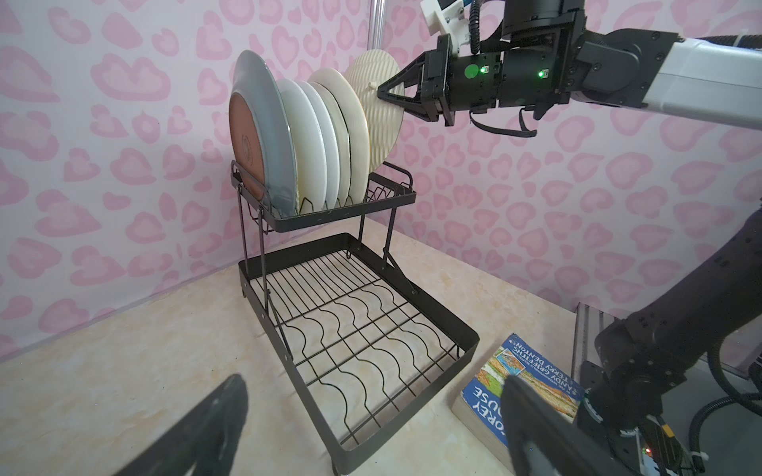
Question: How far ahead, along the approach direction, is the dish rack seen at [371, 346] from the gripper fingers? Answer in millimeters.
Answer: 281 millimeters

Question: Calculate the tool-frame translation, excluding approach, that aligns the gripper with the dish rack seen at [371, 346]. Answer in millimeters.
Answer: right: 6 millimeters, then down: 285 millimeters

